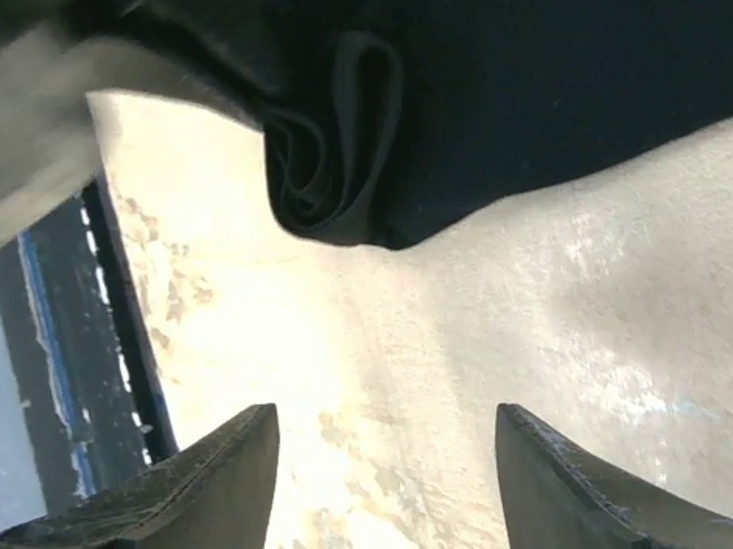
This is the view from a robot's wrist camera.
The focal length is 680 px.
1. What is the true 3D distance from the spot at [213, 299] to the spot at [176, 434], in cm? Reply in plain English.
It comes to 7.6 centimetres.
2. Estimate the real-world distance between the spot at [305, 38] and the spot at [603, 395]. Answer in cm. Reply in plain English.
I get 14.3 centimetres.
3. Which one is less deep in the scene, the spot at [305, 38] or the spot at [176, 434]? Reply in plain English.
Closer: the spot at [305, 38]
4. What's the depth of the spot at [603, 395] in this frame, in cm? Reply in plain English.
The camera is 19.3 centimetres from the spot at [603, 395].
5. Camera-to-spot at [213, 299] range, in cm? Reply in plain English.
Roughly 29.9 centimetres.
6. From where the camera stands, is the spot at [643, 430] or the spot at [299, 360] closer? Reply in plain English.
The spot at [643, 430] is closest.
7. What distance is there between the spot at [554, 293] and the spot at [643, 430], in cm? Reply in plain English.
They're about 4.5 centimetres apart.
